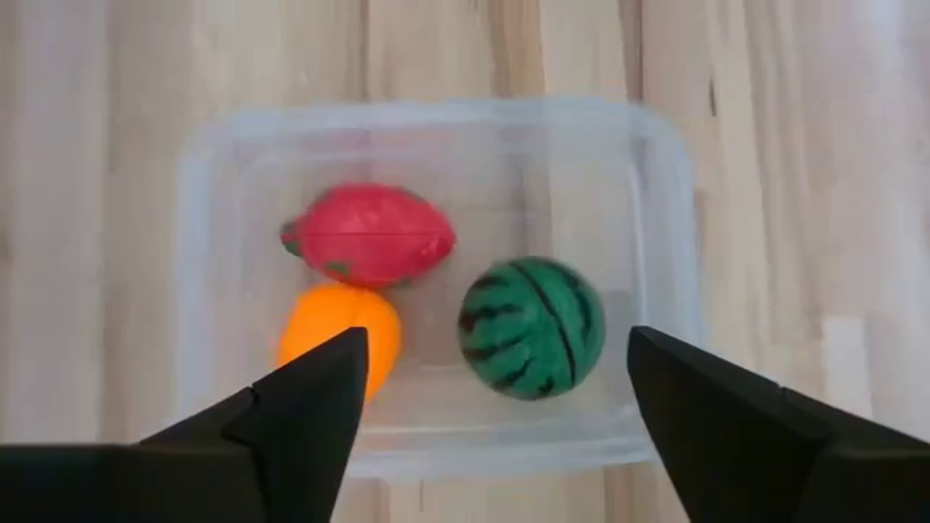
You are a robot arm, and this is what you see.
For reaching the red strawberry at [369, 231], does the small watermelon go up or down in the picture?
up
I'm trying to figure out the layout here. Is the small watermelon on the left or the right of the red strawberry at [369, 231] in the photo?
right
